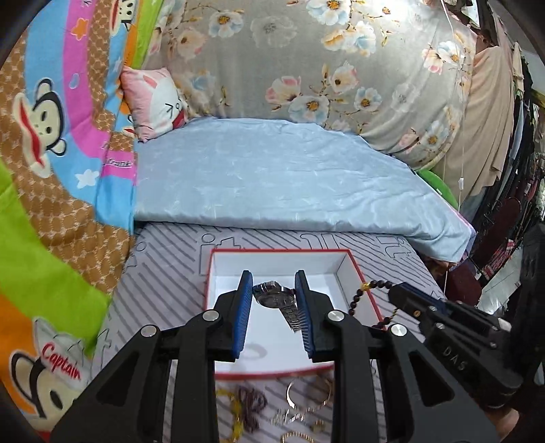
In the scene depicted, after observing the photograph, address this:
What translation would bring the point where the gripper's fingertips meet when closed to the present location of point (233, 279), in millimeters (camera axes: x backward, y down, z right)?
(-208, 63, -66)

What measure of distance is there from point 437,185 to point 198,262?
1235 millimetres

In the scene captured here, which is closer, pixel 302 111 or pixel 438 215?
pixel 438 215

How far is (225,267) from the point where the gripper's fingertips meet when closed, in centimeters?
21.6

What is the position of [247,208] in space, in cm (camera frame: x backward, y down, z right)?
(-44.8, -2.9, -5.4)

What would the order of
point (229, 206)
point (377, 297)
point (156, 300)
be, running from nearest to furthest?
1. point (156, 300)
2. point (377, 297)
3. point (229, 206)

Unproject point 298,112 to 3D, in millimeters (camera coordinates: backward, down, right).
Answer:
(-1036, -596, 140)

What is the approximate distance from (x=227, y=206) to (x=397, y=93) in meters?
1.159

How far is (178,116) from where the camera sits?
84.3 cm

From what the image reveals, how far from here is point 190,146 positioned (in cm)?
68.5

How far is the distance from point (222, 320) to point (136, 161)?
66.8cm

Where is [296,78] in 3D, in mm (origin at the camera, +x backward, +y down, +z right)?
(-880, -728, 123)

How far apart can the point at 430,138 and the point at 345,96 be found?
1.895 ft

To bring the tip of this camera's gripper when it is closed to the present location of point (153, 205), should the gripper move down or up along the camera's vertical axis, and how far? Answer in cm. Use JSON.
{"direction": "up", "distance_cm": 7.0}

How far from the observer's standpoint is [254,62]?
0.807 m

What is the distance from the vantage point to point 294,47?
0.754 metres

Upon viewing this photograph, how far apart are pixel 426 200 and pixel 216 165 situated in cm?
82.5

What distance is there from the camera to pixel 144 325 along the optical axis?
0.238 m

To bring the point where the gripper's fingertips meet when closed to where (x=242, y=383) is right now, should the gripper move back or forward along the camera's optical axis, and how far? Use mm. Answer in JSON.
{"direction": "forward", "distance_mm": 77}

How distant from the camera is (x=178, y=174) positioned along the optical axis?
20.24 inches

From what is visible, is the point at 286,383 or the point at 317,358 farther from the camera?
the point at 286,383

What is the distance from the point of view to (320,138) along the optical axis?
976 mm

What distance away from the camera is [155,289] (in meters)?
0.290

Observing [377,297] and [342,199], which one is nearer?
[377,297]

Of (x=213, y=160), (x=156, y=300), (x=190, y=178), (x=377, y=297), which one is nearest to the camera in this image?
(x=156, y=300)

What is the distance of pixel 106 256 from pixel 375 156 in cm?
120.4

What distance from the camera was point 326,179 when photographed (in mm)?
633
